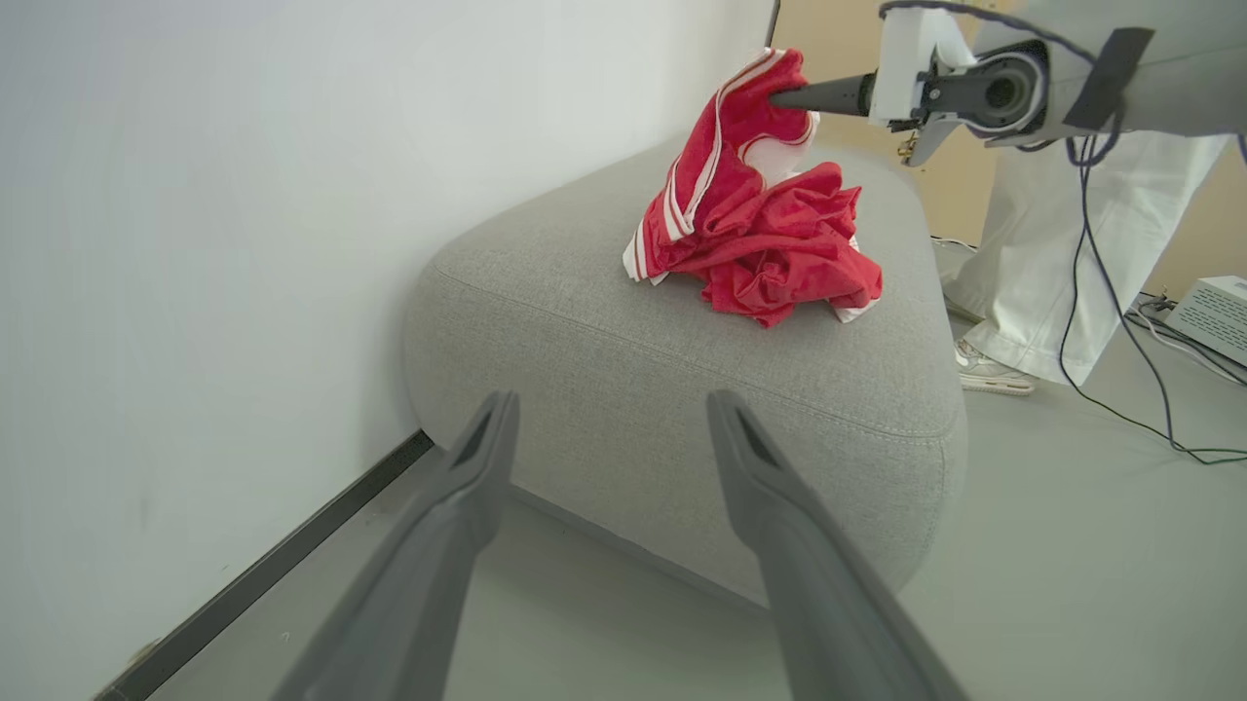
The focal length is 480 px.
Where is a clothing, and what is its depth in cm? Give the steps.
Pixel: (770, 242)
Edge pixels: (640, 222), (841, 172)
Size in pixels = sqrt((841 - 640)^2 + (222 - 172)^2) = 207 px
Real size ≈ 16.4 cm
Depth = focal length * real size / size in pixels = 480 * 16.4 / 207 = 38.0 cm
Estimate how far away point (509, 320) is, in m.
0.439
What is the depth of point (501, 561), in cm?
57.6
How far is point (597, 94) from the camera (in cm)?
74.9
